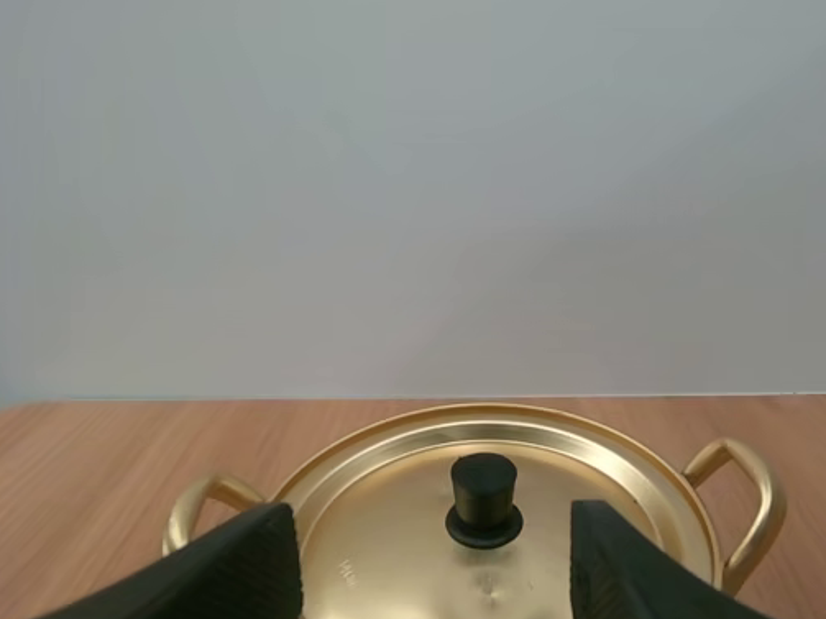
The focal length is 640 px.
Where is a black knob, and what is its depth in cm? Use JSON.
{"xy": [485, 519], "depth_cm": 21.9}
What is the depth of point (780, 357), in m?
0.442
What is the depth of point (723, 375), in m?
0.448
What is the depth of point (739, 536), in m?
0.323
